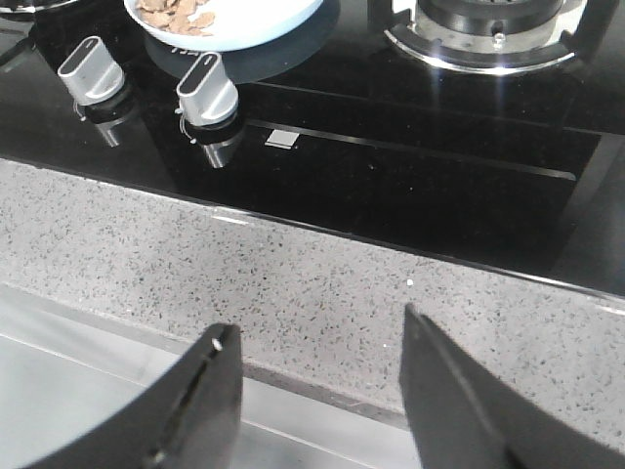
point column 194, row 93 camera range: 0.314 meters
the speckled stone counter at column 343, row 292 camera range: 0.271 meters
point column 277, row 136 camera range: 0.334 meters
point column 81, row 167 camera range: 0.346 meters
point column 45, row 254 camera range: 0.311 meters
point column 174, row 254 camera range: 0.298 meters
